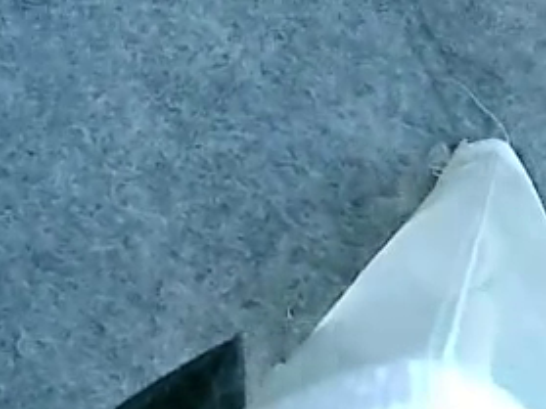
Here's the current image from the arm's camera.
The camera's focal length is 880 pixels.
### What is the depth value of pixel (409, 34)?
Roughly 10.7 in.

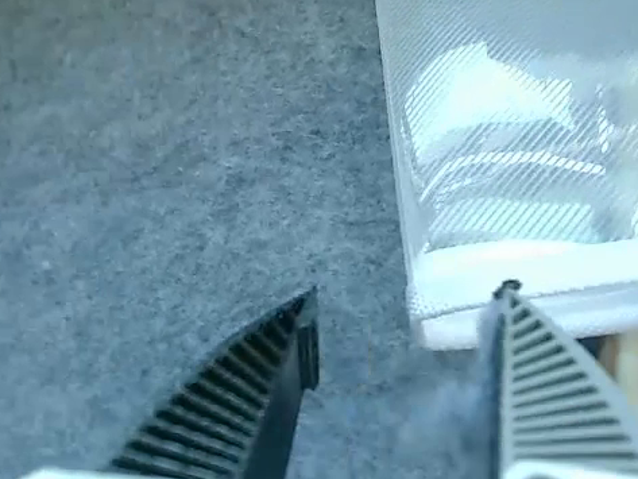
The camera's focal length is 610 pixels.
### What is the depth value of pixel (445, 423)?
Roughly 7.1 in.

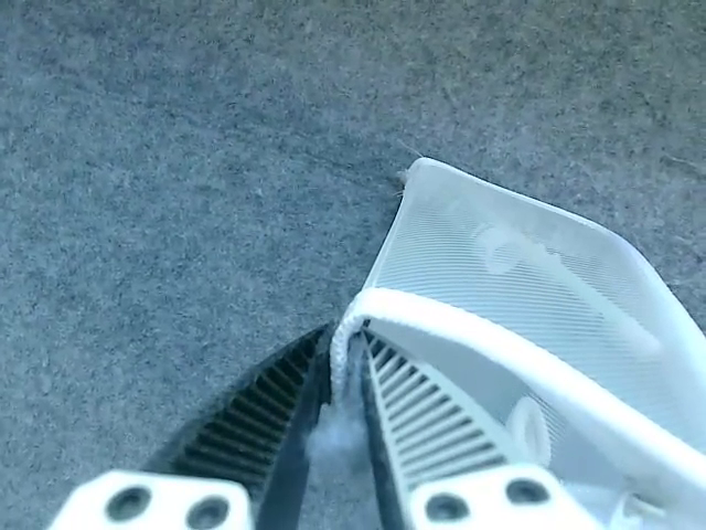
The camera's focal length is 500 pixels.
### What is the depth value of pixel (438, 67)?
Roughly 11.9 in.

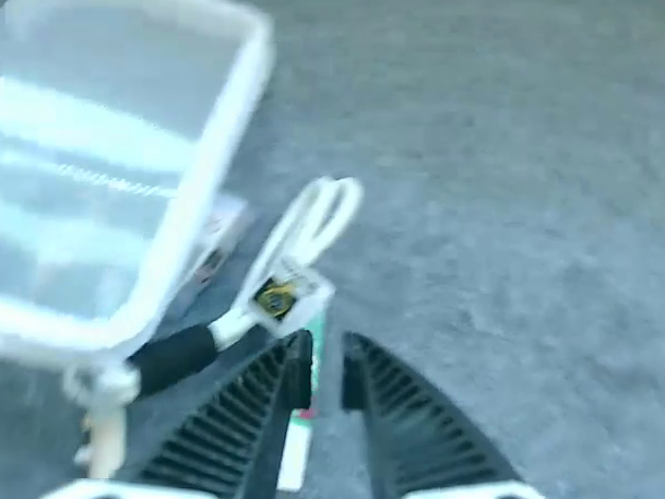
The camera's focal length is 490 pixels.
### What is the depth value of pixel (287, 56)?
Roughly 11.0 in.

